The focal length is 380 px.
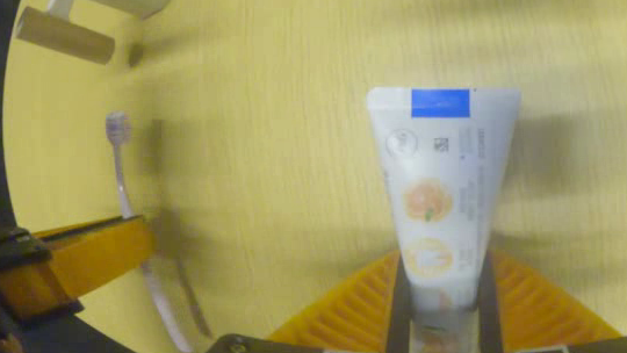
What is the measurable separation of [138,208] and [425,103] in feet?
0.799

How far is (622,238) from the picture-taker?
124 mm

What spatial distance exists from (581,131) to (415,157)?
88 mm

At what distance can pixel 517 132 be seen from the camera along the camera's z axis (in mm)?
143

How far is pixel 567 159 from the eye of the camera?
134mm

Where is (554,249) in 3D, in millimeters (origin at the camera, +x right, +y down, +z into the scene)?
(101, 40, 140)

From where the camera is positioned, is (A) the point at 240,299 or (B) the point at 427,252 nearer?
(B) the point at 427,252

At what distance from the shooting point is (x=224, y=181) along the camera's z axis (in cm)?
22.0

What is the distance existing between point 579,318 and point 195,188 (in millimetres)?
212

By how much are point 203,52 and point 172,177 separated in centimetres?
9.1

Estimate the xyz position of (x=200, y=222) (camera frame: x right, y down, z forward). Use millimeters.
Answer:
(-73, 34, 234)

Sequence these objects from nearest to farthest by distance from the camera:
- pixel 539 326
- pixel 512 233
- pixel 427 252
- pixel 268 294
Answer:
pixel 539 326 → pixel 427 252 → pixel 512 233 → pixel 268 294

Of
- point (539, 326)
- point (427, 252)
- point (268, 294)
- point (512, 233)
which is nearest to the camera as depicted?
point (539, 326)

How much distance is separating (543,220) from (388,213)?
7.1 cm

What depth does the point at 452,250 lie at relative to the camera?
0.363 ft

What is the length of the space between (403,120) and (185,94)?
6.92 inches

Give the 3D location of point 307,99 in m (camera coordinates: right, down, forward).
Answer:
(-0.004, -0.043, 0.189)

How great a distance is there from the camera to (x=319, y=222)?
193 mm

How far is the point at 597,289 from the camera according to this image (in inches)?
5.20

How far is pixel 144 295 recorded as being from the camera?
286mm

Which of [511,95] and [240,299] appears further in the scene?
[240,299]

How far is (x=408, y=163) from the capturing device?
10.2 centimetres

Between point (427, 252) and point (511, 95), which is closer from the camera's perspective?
point (511, 95)
